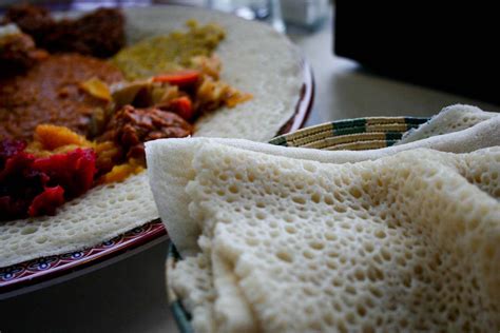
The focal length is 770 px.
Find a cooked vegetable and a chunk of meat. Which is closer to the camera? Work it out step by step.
Cooked vegetable: at (178, 77), depth ≈ 59.7 cm
Chunk of meat: at (143, 129), depth ≈ 52.3 cm
Depths: 52.3 < 59.7
Closer to the camera: chunk of meat
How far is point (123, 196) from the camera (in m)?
0.474
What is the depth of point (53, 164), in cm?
48.3
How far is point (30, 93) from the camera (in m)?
0.646
